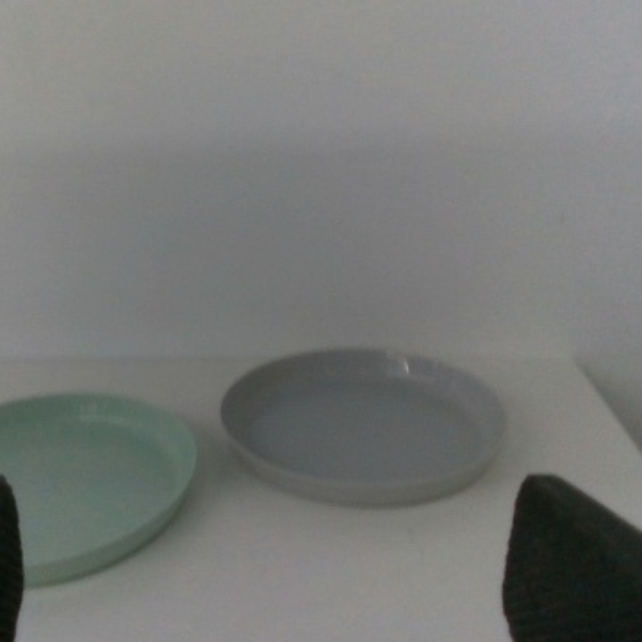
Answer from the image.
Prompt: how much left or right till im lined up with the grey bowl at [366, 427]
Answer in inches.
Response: 3.6 right

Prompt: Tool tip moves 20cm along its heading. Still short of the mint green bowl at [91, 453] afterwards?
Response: yes

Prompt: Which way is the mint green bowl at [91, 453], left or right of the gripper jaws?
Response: left

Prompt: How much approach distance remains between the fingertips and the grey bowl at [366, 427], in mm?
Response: 391

